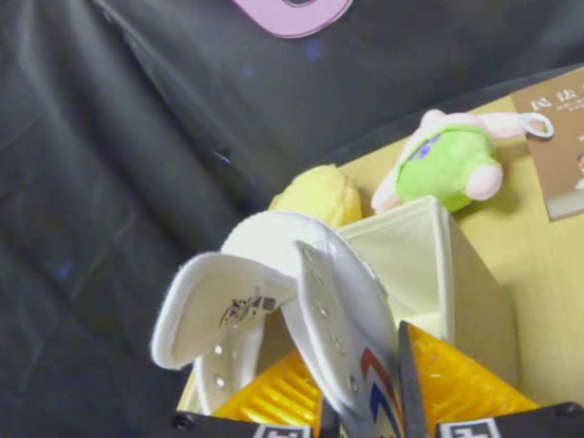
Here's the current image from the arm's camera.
> The storage box at (468, 282) vs the white canvas shoe at (335, 325): is the first one nearer the camera?
No.
> The yellow toy at (319, 195) vs the spot at pixel (524, 148): is the first one nearer the camera?
No.
> The spot at pixel (115, 345) vs the green plush toy at (446, 160): is the first one nearer the camera?
No.
> The spot at pixel (505, 130) vs the spot at pixel (231, 404): is the first one nearer the camera?
No.
